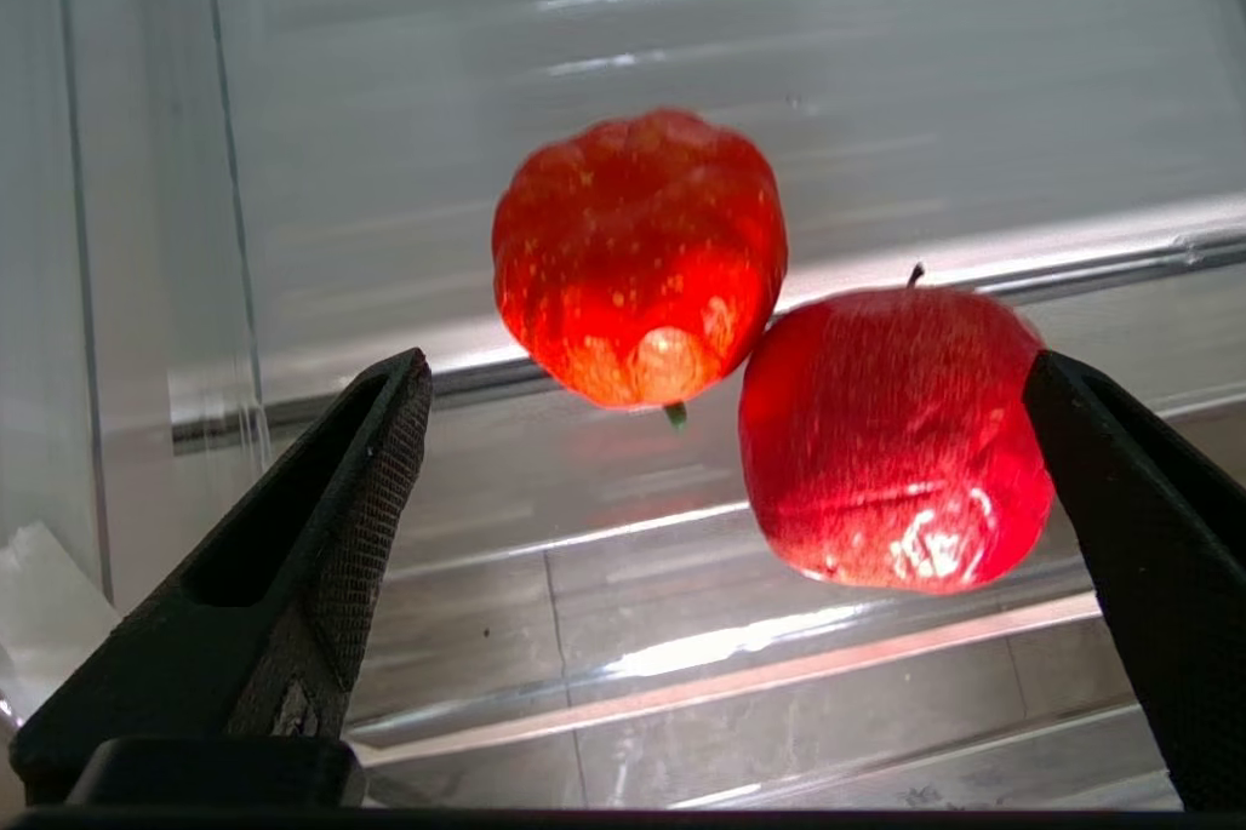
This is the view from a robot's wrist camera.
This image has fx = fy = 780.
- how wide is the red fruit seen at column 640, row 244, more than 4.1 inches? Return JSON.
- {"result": false}
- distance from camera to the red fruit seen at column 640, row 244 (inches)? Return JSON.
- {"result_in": 7.2}
